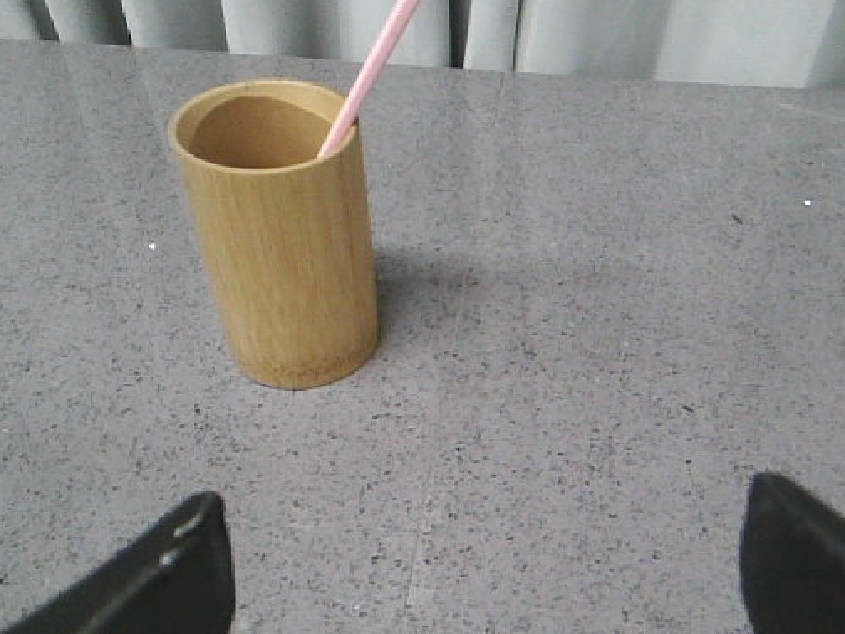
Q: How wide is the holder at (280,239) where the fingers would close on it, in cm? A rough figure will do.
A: Probably around 8 centimeters.
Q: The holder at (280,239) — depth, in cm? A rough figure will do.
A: I'd estimate 35 centimeters.
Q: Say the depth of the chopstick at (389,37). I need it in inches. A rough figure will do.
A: Its depth is about 13 inches.
